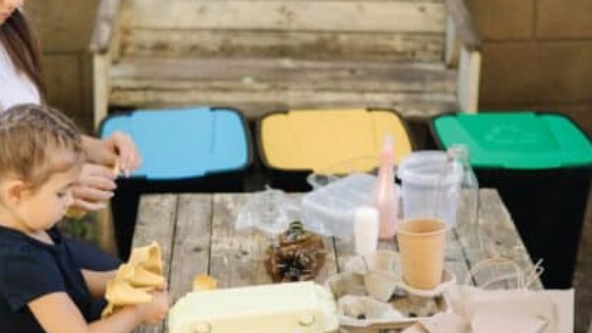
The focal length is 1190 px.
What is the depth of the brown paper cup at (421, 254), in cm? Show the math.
Endpoints: (421, 218), (421, 290)
Real span: about 16.4 cm
Apparent span = 290 - 218 = 72 px
Distance from the camera = focal length * real span / apparent span = 1190 * 16.4 / 72 = 271.1 cm
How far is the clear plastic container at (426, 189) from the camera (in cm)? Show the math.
Endpoints: (447, 153), (447, 226)
Real span: about 20.1 cm
Apparent span = 226 - 153 = 73 px
Distance from the camera = focal length * real span / apparent span = 1190 * 20.1 / 73 = 327.7 cm
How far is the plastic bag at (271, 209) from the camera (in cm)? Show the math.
Endpoints: (237, 214), (300, 214)
Real span: about 17.8 cm
Apparent span = 300 - 237 = 63 px
Distance from the camera = focal length * real span / apparent span = 1190 * 17.8 / 63 = 336.2 cm
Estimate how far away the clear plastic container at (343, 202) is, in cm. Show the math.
Endpoints: (299, 206), (376, 206)
Real span: about 21.1 cm
Apparent span = 376 - 299 = 77 px
Distance from the camera = focal length * real span / apparent span = 1190 * 21.1 / 77 = 326.1 cm
